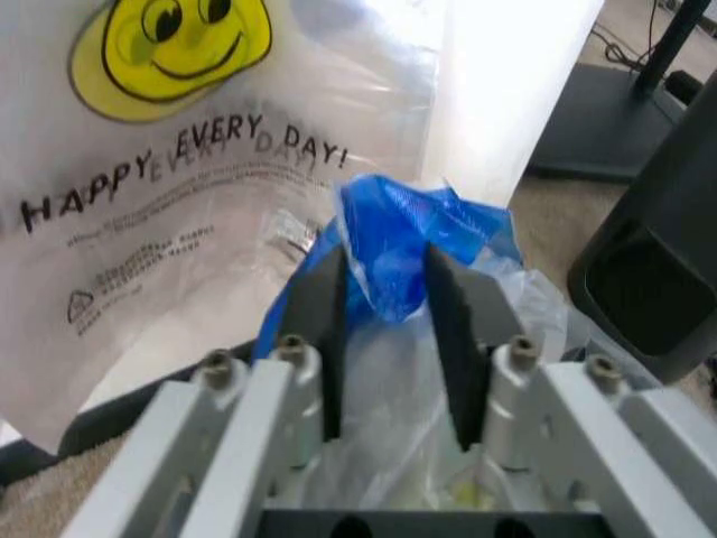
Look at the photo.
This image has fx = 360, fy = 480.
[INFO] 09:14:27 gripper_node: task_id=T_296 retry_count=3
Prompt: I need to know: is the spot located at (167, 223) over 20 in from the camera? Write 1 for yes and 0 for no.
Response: 0

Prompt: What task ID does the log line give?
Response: The task ID is T_296.

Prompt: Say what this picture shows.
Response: A robot gripper with dark fingers is at a crumpled blue piece of plastic, next to a clear bag printed with a smiley face.

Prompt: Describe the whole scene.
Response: A gripper with pale grey linkages and black fingers reaches in from the bottom toward crumpled blue and clear plastic. On the left is a see-through bag with a yellow smiley face and printed text, with a plain white surface beside it. On the right are a black object with an opening, a dark stand and some cables on a beige carpet.

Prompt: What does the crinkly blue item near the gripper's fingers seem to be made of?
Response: It seems to be made of thin, shiny plastic.

